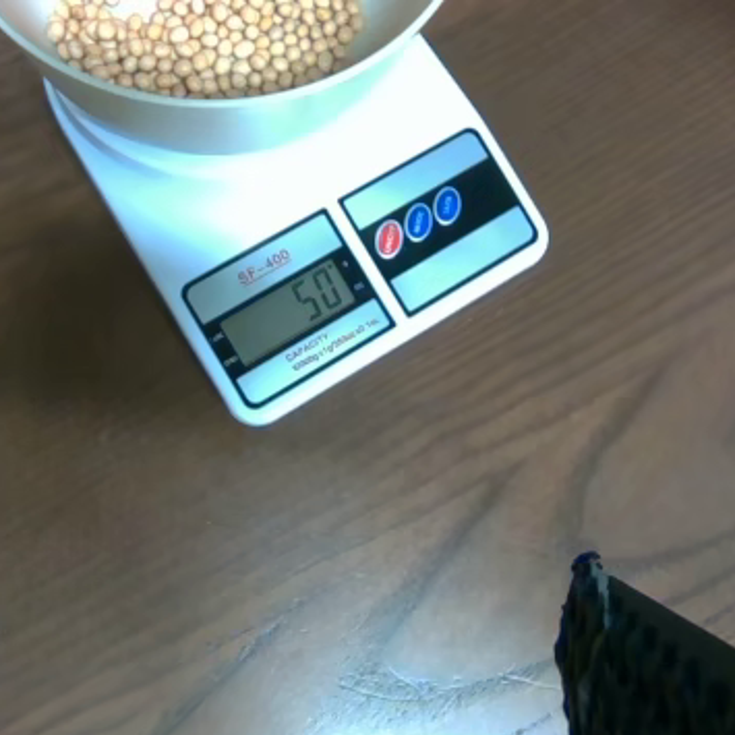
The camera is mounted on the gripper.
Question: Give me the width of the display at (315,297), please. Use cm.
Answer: Somewhere near 2.1 cm.

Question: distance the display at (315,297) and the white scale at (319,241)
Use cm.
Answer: I get 2.3 cm.

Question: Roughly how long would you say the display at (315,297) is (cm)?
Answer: That's around 5.2 cm.

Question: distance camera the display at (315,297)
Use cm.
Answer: It's roughly 26.9 cm from the lens.

